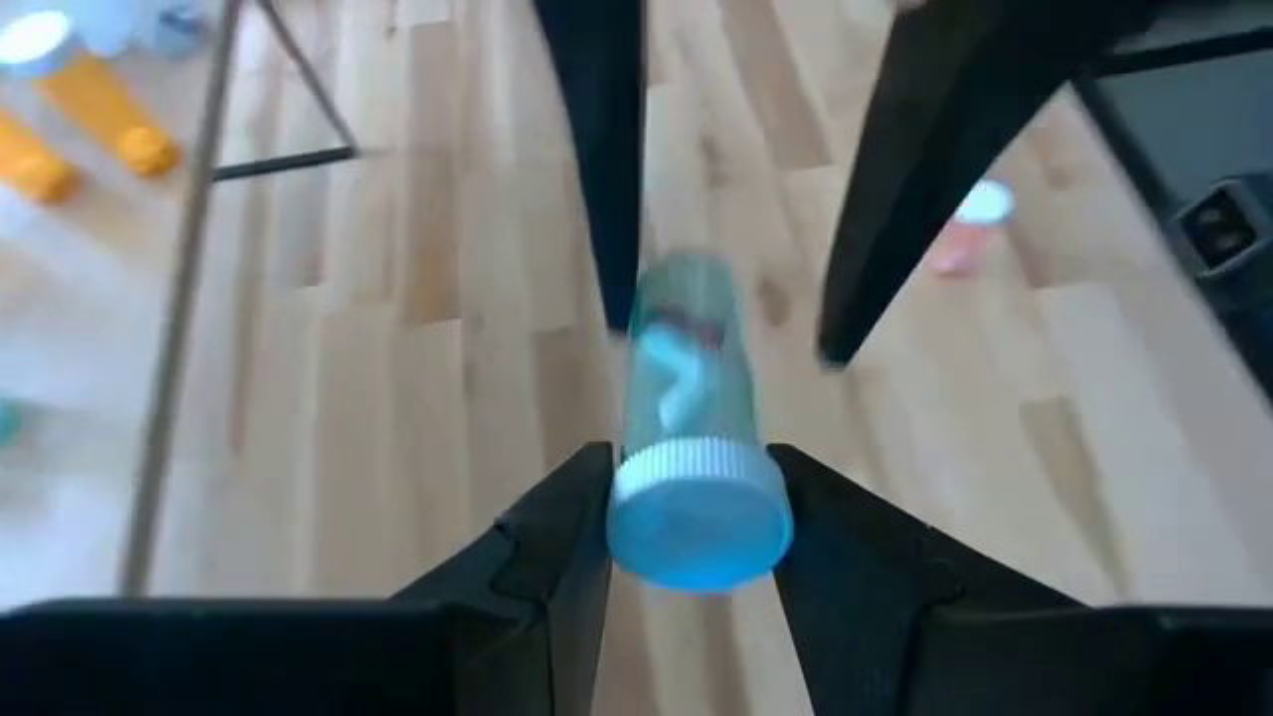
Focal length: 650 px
object width the white cap @ (701, 528) (inches)	0.9
the orange bottle @ (46, 56) distance from lens (inches)	8.9
distance the orange bottle @ (46, 56) to the white cap @ (701, 528) (inches)	11.4
